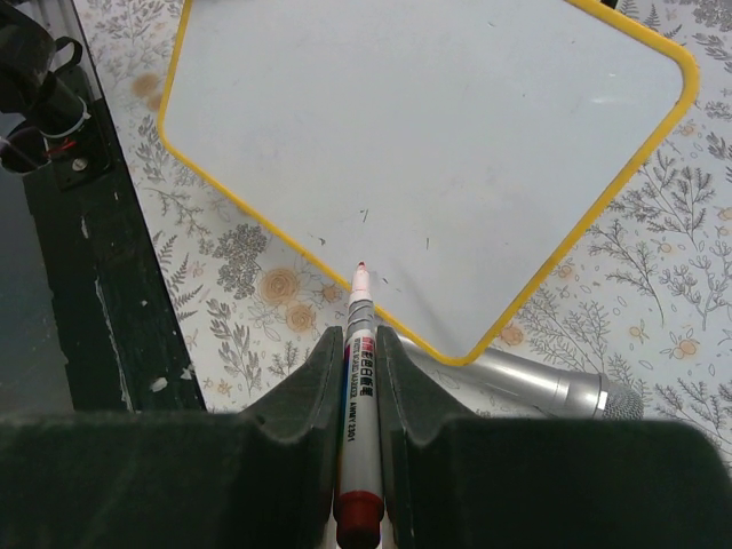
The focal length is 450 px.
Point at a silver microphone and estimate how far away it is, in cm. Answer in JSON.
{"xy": [563, 394], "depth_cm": 34.5}
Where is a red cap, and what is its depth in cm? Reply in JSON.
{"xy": [359, 514], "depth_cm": 8.2}
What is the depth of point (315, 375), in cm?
10.1
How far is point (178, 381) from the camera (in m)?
0.434
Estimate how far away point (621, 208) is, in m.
0.435
